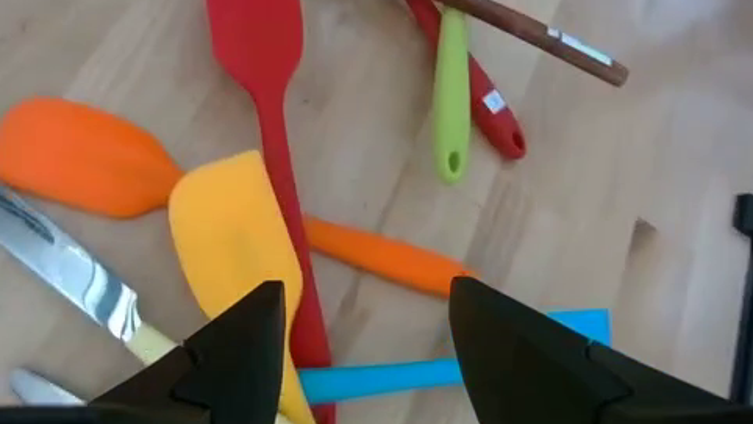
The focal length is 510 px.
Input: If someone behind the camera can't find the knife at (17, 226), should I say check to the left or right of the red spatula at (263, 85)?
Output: left
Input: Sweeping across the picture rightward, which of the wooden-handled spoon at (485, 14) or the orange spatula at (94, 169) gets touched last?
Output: the wooden-handled spoon
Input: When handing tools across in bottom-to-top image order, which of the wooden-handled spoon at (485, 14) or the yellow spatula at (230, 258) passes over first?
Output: the yellow spatula
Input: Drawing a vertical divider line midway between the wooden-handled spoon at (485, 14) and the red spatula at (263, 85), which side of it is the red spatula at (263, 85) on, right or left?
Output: left
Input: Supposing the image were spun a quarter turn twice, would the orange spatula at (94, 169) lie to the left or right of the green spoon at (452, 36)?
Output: right
